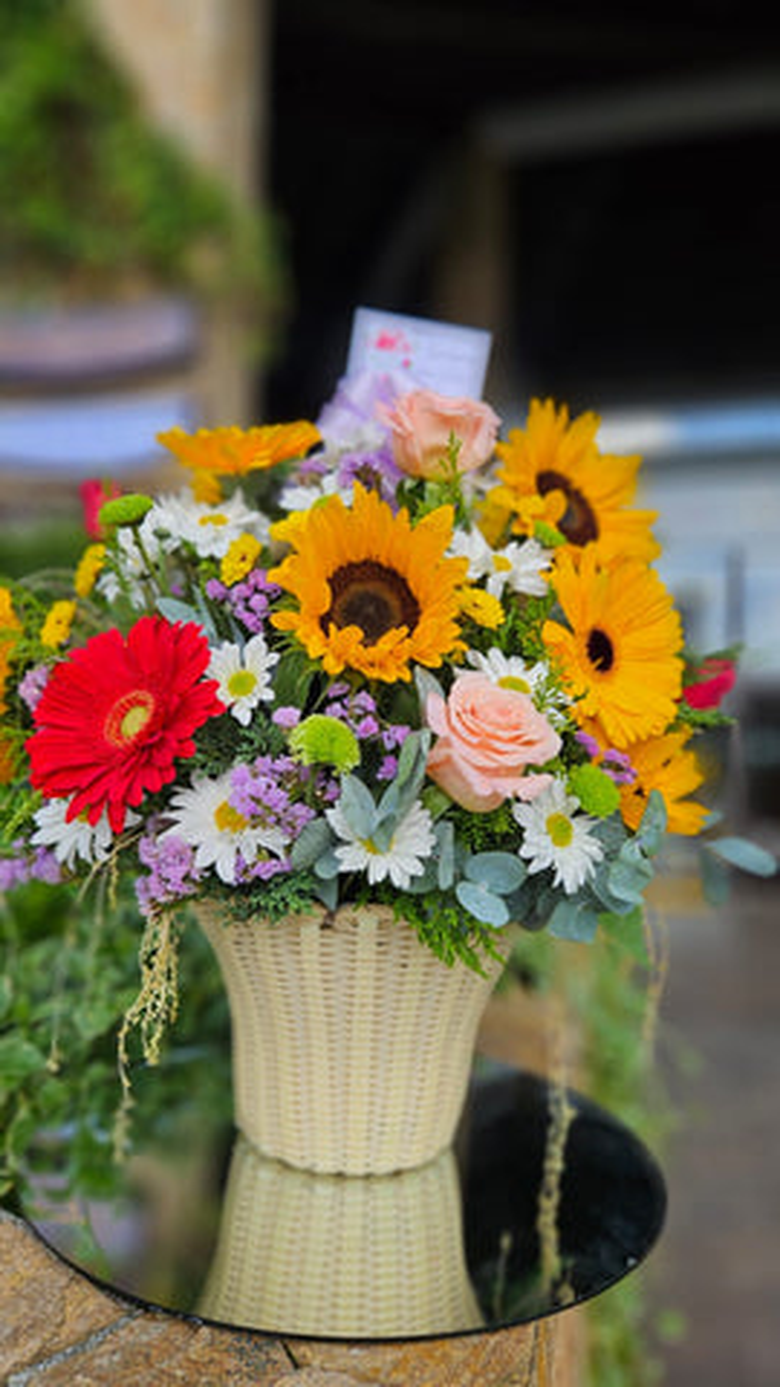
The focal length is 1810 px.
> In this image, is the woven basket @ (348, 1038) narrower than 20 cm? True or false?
true
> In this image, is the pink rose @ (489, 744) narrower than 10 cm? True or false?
true
